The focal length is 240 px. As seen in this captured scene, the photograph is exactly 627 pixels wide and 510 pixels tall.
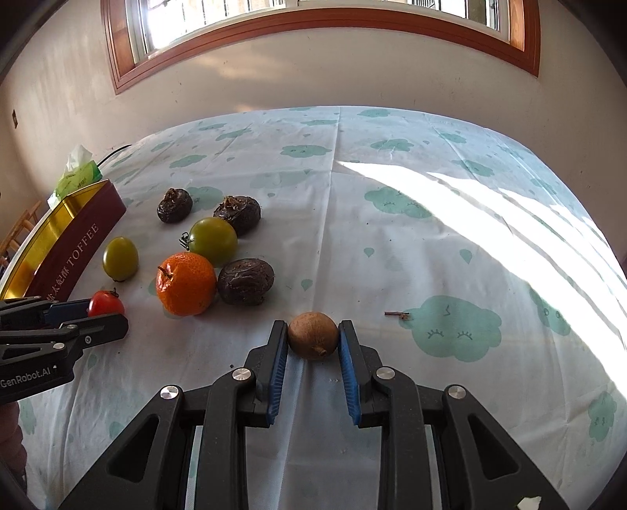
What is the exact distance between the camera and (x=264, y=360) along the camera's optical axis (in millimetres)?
87

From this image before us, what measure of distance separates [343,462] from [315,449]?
0.049 ft

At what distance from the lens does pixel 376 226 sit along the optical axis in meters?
0.183

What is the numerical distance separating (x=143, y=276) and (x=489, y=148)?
1.756 ft

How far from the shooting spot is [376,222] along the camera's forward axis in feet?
0.611

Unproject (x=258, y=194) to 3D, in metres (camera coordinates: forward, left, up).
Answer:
(0.224, 0.051, 0.070)

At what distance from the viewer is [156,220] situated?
0.218 metres

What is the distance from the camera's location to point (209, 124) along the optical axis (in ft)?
1.466

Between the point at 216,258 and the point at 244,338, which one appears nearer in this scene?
the point at 244,338

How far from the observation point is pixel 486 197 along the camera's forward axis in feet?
0.681

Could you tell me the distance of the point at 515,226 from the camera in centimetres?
17.6

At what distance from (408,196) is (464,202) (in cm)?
6.2

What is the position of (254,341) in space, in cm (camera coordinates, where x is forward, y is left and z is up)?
(13.0, 3.2, -4.2)

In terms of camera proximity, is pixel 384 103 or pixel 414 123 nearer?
pixel 414 123

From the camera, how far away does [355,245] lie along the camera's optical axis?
171mm

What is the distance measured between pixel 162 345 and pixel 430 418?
15.1 cm

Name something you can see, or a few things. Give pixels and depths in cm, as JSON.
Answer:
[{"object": "small twig", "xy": [400, 314], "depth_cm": 13.3}, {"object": "table", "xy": [431, 243], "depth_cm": 16.7}, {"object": "small brown fruit", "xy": [312, 334], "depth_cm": 10.7}]

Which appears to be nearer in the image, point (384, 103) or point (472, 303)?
point (472, 303)
